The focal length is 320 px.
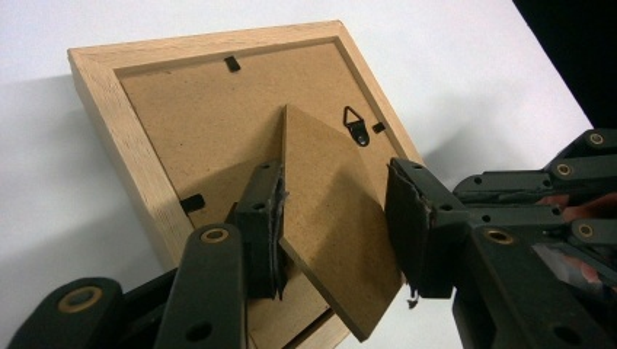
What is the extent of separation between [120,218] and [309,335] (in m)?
0.077

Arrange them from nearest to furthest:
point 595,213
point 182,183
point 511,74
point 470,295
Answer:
point 470,295, point 182,183, point 595,213, point 511,74

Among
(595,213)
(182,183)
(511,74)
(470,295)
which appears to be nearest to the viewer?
(470,295)

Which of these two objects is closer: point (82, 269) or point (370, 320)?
point (370, 320)

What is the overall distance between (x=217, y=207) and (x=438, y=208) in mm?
65

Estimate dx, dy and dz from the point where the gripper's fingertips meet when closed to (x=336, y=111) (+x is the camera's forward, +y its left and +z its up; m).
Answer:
(0.030, -0.003, 0.031)

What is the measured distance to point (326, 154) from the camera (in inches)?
4.13

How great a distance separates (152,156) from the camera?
9.4 cm

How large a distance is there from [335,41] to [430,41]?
0.143 meters

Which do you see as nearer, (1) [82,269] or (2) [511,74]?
(1) [82,269]

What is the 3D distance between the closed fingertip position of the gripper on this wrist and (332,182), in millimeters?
19

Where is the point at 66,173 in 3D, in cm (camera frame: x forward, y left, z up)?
(10.8, 8.4, 0.0)

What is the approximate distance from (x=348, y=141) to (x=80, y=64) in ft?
0.300

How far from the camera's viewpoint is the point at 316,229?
74 millimetres

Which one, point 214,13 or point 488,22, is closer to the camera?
point 214,13

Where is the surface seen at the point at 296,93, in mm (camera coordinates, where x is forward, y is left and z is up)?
(133, 5, 34)

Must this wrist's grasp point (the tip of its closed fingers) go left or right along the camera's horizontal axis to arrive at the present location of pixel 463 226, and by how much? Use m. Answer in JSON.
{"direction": "right", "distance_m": 0.023}

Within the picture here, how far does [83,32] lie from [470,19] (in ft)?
1.078

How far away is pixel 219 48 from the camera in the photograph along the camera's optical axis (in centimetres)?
11.8

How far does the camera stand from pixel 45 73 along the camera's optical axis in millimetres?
115

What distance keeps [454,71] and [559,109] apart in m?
0.186

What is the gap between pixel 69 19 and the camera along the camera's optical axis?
0.125m

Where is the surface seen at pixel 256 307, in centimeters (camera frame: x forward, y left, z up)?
(8.9, 1.5, -3.8)

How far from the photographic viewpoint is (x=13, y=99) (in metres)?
0.107

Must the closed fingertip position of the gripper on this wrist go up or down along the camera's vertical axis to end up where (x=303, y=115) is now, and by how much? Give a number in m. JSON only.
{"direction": "up", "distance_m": 0.025}

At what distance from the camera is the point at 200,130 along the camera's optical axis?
10.7 cm

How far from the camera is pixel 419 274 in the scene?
0.071m
